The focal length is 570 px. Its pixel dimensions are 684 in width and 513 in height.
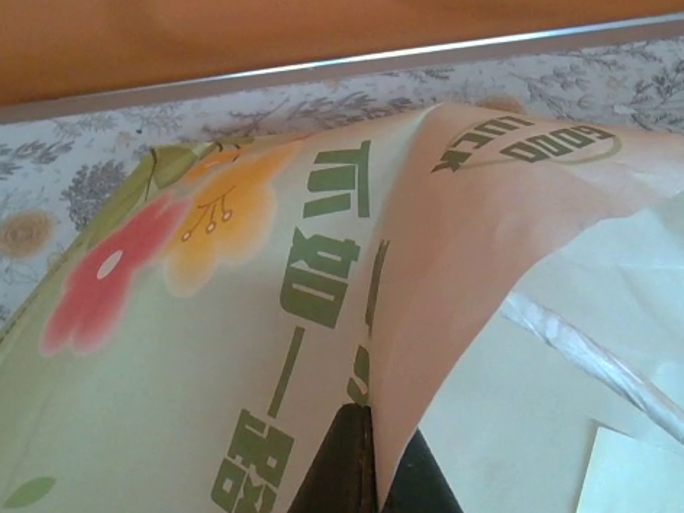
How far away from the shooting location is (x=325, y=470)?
7.0 cm

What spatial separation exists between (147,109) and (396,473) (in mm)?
445

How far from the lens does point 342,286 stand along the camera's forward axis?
0.478 feet

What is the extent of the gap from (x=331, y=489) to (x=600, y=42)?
492mm

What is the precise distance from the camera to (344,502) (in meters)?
0.063

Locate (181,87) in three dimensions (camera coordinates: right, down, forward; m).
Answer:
(-0.134, -0.142, 0.473)

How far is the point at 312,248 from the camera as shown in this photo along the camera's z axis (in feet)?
0.512

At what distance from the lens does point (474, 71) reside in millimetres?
448

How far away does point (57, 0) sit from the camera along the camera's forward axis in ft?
1.384

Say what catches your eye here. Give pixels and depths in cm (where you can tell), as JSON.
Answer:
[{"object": "white cord handle", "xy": [629, 391]}, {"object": "paper bag", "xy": [258, 312], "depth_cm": 16.4}]

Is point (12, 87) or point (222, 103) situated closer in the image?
point (222, 103)

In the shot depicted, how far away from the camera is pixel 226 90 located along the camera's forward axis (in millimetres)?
463

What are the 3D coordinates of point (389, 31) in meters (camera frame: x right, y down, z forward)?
(0.040, -0.192, 0.474)

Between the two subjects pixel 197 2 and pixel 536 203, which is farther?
pixel 197 2

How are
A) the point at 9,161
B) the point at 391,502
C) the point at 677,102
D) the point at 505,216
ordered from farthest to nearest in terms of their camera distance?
1. the point at 9,161
2. the point at 677,102
3. the point at 505,216
4. the point at 391,502

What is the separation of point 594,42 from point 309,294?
1.384 ft

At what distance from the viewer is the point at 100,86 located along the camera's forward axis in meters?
0.495

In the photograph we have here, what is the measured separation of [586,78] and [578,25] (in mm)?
81
